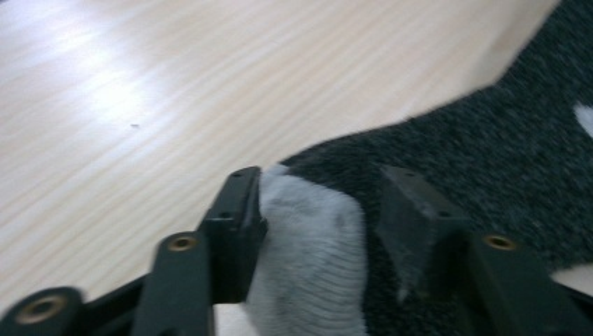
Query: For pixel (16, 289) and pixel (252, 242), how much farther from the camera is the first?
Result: 63 mm
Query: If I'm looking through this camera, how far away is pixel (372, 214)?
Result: 129 mm
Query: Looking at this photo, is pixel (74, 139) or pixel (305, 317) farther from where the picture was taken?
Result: pixel (74, 139)
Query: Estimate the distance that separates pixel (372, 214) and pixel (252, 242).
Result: 64 mm
